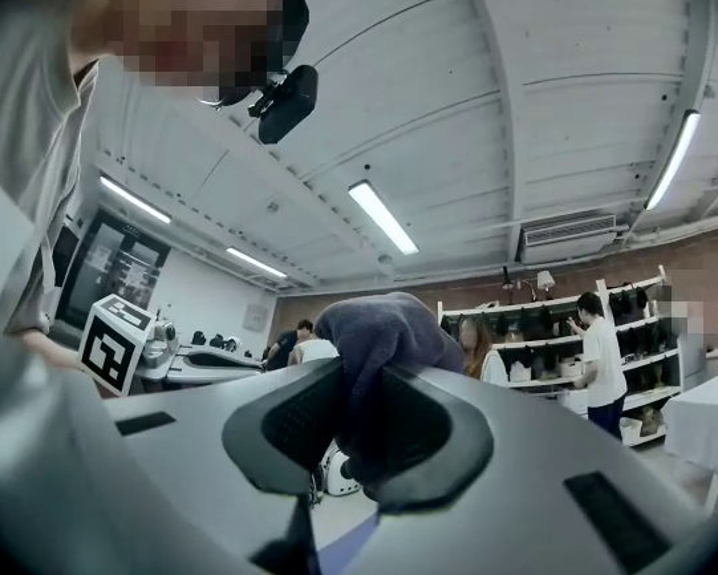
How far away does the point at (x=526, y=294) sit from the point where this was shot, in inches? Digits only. 81.1
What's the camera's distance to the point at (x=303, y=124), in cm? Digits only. 132.8
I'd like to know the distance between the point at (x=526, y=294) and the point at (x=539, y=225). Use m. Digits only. 0.856
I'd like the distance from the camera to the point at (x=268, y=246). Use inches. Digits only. 138.3
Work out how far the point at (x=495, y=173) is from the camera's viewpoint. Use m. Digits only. 1.522
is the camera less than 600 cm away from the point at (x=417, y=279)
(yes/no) Yes
